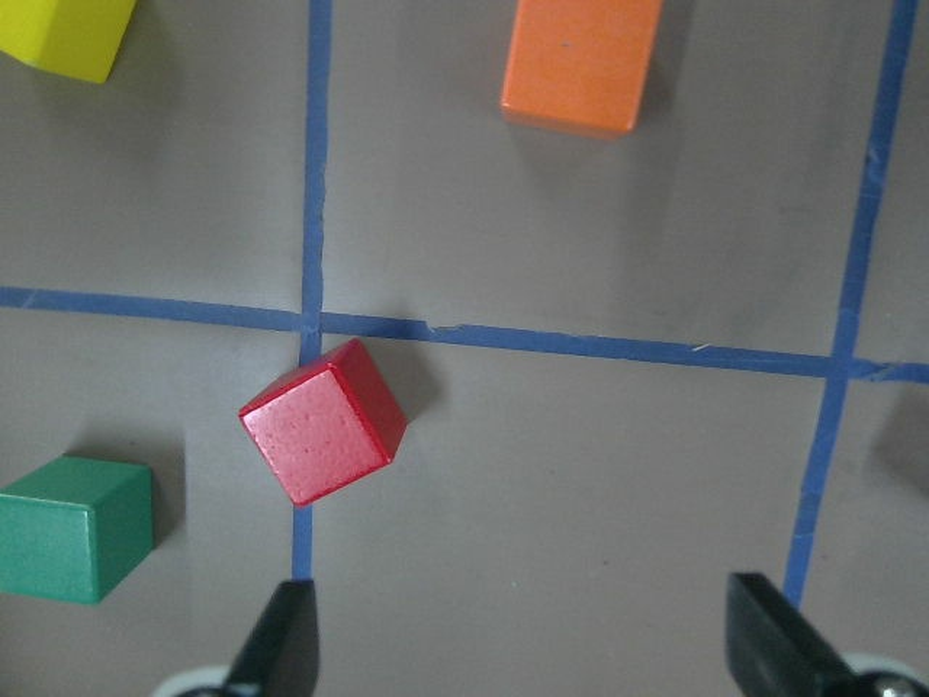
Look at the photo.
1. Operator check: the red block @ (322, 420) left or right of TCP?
left
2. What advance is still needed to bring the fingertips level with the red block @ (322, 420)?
12.0 centimeters
